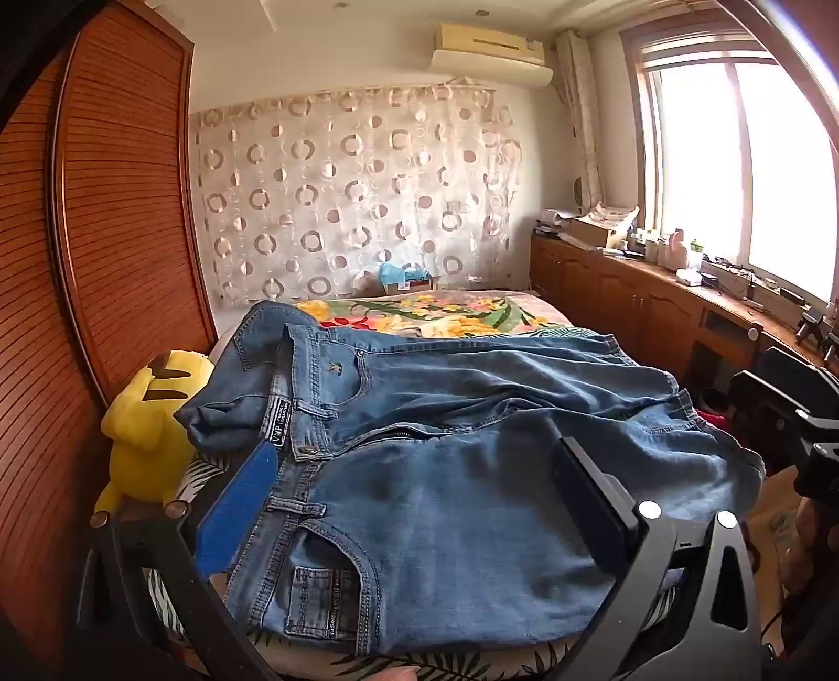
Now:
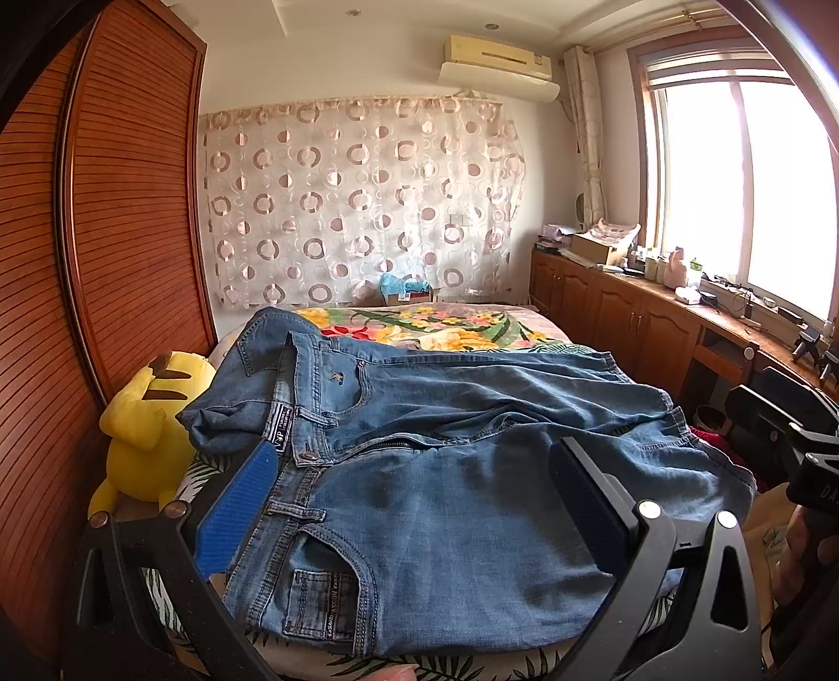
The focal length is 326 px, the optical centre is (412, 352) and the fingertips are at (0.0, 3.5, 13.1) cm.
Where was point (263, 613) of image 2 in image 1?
[264, 612]
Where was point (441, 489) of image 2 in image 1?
[443, 480]
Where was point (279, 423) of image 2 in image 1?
[277, 417]
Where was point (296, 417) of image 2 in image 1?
[294, 410]
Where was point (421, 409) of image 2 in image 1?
[422, 397]
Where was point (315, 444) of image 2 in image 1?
[314, 437]
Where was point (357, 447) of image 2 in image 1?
[357, 439]
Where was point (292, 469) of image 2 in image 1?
[291, 463]
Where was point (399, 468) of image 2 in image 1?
[401, 458]
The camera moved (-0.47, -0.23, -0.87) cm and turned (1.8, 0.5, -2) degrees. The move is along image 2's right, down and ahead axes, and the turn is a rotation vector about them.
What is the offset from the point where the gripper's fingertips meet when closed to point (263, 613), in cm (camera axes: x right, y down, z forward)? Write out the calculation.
In image 1: (264, 612)
Lens distortion: too large to triangulate
Depth: about 16.1 cm
Right of the camera: about -10.9 cm
Down from the camera: about 19.1 cm
Offset = (right, down, depth) - fingertips = (-10.9, 19.1, 16.1) - (0.0, 3.5, 13.1) = (-10.9, 15.6, 3.0) cm
Between the fingers? no
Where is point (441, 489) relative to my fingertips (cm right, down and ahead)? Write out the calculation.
In image 1: (443, 480)
Lens distortion: small
With the camera's turn undone = (443, 480) rotated by (-1.8, -0.5, 2) degrees = (436, 493)
Parallax in x = 436 - 441 = -5 px, too small to triangulate
Depth: about 28.1 cm
Right of the camera: about 2.7 cm
Down from the camera: about 12.6 cm
Offset = (right, down, depth) - fingertips = (2.7, 12.6, 28.1) - (0.0, 3.5, 13.1) = (2.7, 9.1, 15.0) cm
Between the fingers? no
